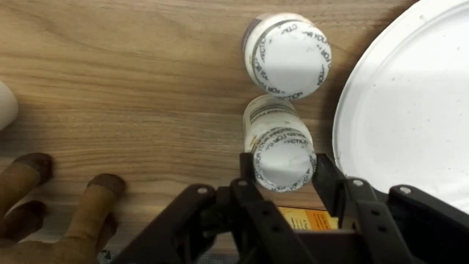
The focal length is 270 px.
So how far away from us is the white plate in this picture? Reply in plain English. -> It's 24.5 cm away.
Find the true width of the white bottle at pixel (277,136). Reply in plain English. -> I'd put it at 3.8 cm.
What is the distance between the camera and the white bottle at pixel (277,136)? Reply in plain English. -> I'd say 15.9 cm.
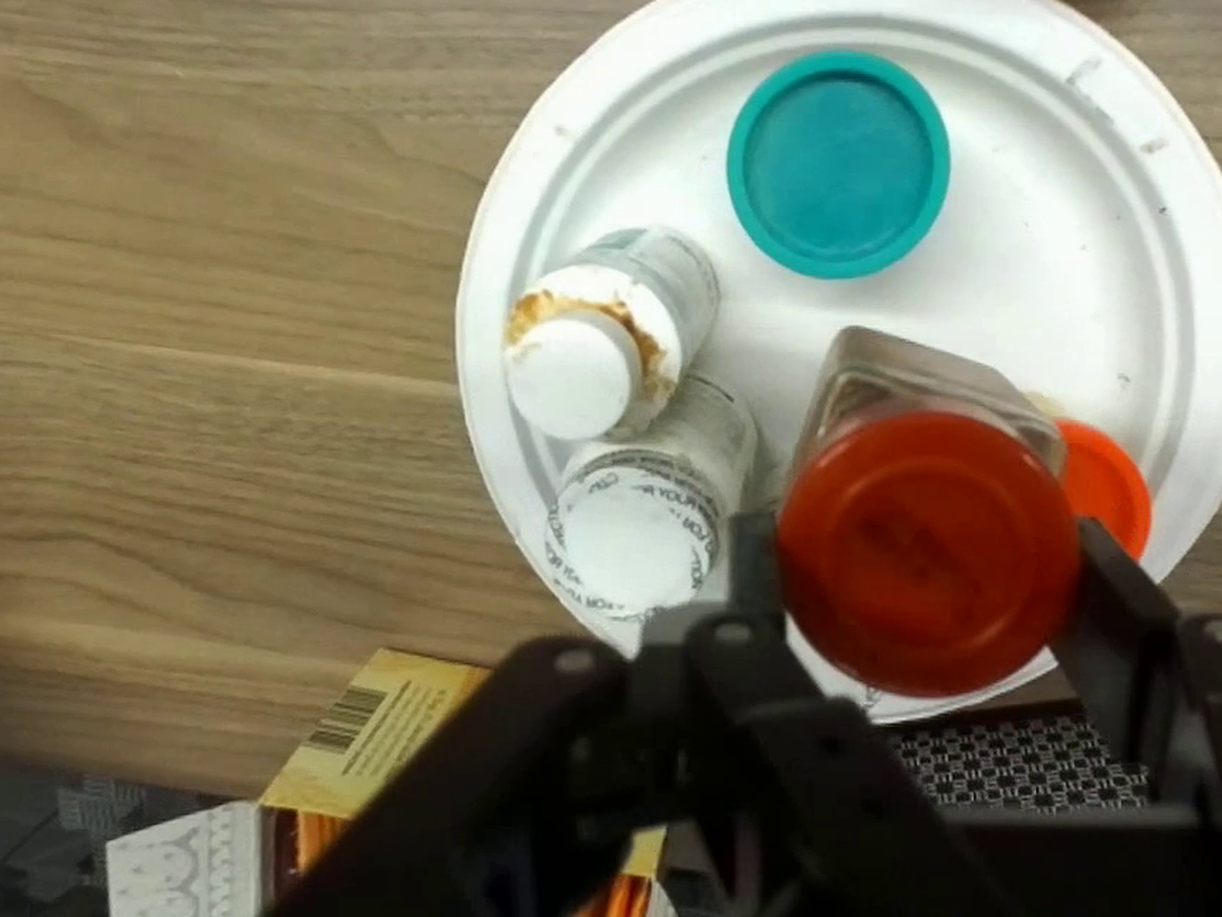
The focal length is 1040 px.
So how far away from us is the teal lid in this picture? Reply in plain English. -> It's 23.7 cm away.
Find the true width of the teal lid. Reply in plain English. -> I'd put it at 5.0 cm.
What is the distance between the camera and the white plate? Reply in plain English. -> I'd say 29.0 cm.
